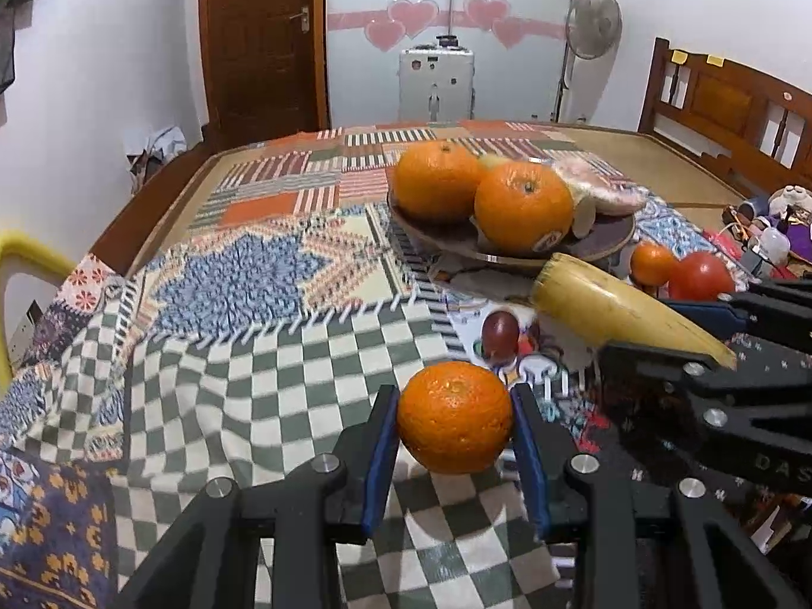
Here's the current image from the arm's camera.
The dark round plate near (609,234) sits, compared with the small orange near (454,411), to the right in the photo.
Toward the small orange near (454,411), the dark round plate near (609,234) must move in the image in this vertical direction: down.
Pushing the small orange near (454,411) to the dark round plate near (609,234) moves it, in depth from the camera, farther
